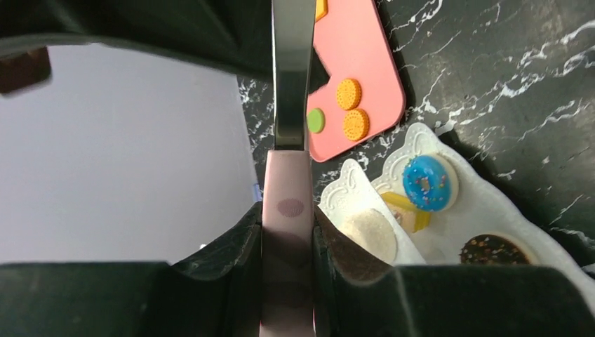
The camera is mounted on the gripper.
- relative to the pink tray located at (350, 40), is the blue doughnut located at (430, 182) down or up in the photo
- Down
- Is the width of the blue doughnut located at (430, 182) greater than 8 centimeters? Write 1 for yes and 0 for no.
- 0
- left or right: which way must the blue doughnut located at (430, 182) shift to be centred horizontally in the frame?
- Left
